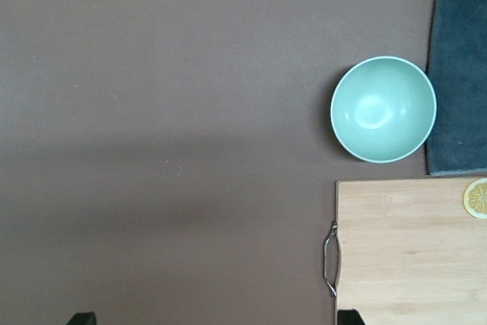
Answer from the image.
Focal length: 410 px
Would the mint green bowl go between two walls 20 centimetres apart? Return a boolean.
true
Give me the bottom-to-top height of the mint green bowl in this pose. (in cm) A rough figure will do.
4
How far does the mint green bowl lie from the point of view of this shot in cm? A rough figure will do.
55
